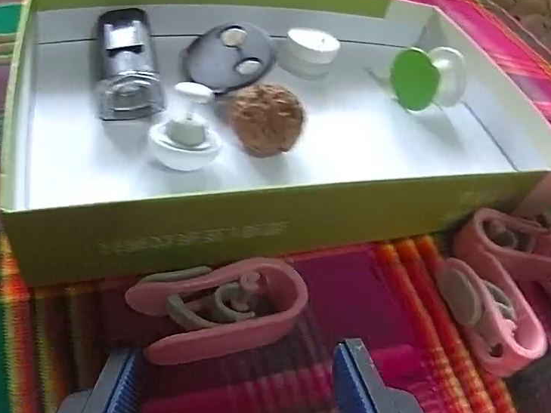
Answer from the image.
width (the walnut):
3 centimeters.
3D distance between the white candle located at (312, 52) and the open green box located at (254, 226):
12 centimeters.
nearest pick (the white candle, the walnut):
The walnut.
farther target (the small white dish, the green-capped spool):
The green-capped spool.
